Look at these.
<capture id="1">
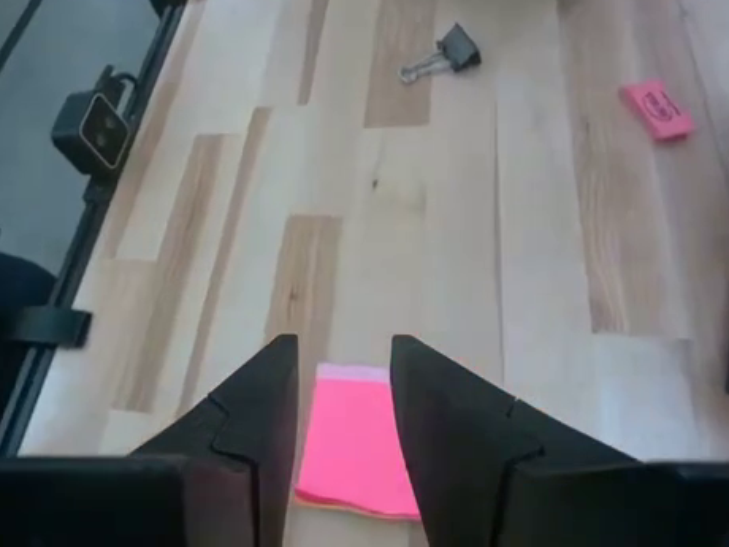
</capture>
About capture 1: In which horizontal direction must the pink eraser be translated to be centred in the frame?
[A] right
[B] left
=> B
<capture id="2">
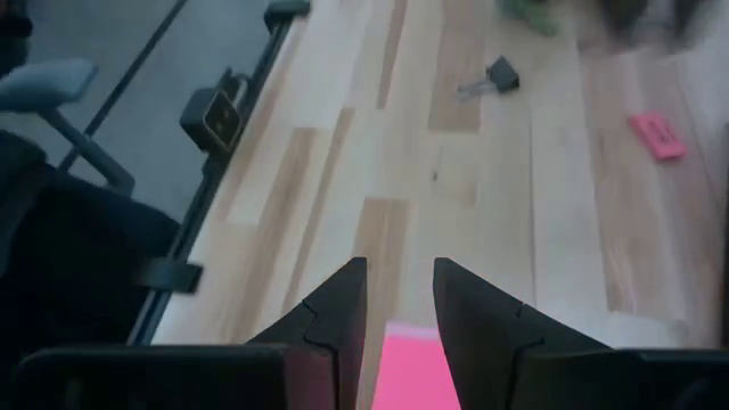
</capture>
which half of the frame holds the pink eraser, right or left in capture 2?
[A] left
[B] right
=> B
